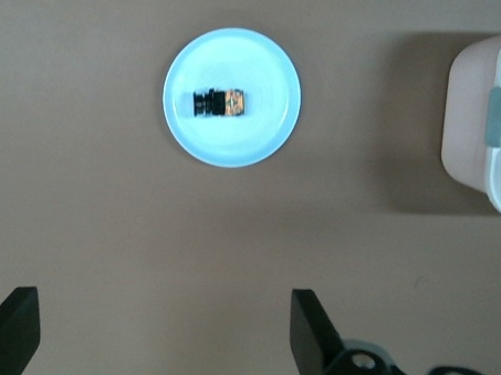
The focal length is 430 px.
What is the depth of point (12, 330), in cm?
12.9
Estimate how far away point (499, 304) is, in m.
0.639
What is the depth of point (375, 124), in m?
0.603
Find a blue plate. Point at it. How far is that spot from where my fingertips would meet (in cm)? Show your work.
Where the fingertips would meet: at (164, 312), depth ≈ 16.4 cm
Blue plate: at (228, 58), depth ≈ 58.4 cm
Forward = object depth − fingertip depth = 58.4 − 16.4 = 42.0 cm
Right of the fingertips ≈ 6.0 cm
Down from the fingertips ≈ -18.8 cm
Distance = √(forward² + right² + down²) = √(42.0² + 6.0² + (-18.8)²) = 46.4 cm
